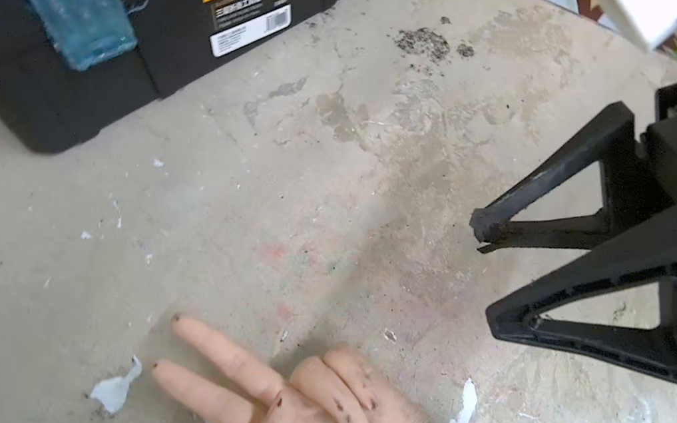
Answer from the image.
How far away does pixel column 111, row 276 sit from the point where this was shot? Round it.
Roughly 0.34 metres.
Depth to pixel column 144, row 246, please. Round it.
Roughly 0.35 metres.
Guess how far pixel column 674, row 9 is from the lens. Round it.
Roughly 0.11 metres.
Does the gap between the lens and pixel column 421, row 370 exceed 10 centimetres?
Yes.
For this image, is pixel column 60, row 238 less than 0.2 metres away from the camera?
No.
